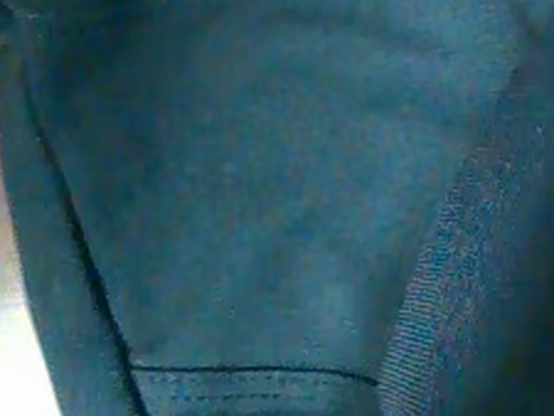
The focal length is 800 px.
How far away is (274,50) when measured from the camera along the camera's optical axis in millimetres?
138

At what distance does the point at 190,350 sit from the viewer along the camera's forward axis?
0.134m

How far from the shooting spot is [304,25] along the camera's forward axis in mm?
138

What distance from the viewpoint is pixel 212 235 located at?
136mm

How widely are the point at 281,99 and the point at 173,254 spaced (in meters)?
0.031

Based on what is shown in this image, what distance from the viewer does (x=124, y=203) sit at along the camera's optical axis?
5.34 inches

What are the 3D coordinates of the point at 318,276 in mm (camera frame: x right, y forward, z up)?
(7, 135, -12)

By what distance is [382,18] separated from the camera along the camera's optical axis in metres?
0.138

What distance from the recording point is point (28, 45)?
13.6cm

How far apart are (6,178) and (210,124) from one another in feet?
0.107

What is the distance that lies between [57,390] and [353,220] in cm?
5.4

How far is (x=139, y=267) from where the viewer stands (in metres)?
0.135

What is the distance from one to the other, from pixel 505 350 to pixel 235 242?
52mm

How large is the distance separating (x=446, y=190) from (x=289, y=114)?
3.0cm

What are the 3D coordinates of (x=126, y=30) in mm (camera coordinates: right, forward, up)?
(-24, 138, 29)

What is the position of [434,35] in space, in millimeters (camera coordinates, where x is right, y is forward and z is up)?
(28, 138, 30)

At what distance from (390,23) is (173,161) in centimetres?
4.4

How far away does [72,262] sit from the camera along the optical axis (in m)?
0.135
